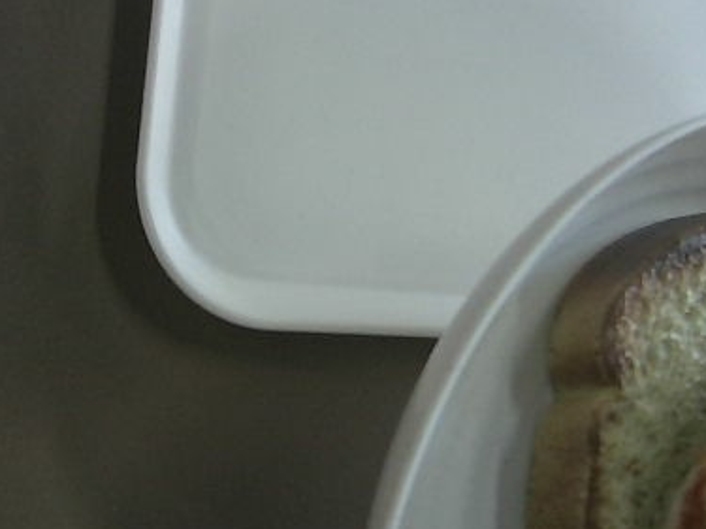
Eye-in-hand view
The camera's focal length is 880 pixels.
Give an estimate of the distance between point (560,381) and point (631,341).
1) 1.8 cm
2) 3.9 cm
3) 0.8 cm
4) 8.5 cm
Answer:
1
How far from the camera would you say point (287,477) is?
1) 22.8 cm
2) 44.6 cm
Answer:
1
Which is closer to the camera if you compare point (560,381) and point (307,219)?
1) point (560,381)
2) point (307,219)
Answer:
1
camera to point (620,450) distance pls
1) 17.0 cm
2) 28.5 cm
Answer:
1
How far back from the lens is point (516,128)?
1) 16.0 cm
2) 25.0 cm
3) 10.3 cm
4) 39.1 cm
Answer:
2
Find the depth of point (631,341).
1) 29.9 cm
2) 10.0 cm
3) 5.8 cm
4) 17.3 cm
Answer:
4
